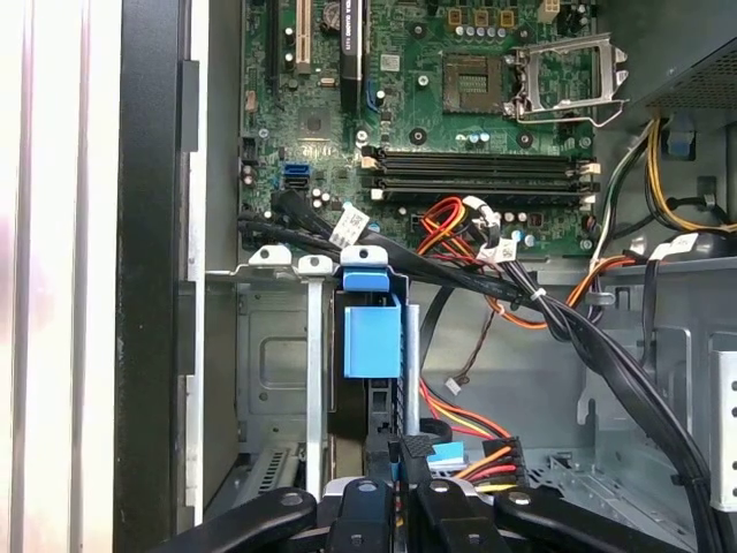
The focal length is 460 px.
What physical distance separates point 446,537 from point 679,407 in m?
0.21

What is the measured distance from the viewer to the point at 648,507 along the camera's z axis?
10.30 inches

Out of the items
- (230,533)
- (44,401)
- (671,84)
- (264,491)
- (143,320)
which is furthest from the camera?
(44,401)

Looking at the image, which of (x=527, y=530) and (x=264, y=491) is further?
(x=264, y=491)

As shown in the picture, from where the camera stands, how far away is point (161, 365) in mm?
148

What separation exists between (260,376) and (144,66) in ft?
0.71

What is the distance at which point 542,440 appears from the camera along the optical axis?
1.088ft

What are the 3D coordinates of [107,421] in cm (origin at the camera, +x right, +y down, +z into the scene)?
(-18.1, 9.8, 31.8)

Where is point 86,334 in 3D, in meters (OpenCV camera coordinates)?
(-0.196, 0.037, 0.318)

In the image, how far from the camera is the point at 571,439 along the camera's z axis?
332mm

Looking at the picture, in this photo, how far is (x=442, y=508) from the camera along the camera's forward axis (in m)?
0.10

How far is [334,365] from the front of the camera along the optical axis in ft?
0.56

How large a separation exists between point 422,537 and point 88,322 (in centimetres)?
30.1

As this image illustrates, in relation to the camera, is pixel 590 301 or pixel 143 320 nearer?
pixel 143 320

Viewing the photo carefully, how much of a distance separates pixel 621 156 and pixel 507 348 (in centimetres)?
16.3

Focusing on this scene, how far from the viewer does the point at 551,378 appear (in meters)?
0.33

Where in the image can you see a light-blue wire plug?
[447,453]

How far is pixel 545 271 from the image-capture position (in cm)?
32.3
